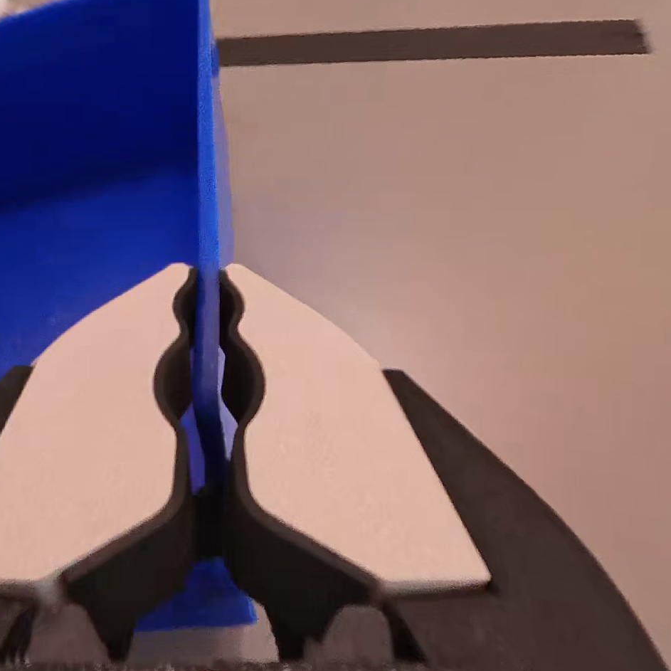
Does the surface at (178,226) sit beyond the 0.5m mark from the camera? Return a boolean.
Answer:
False
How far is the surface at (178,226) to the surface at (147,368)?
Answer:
0.212m
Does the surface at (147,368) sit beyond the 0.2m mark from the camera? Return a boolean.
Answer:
False
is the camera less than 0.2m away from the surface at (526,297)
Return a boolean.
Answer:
False
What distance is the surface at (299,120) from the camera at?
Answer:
0.400m
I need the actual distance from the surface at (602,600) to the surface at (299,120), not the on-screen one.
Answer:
0.379m
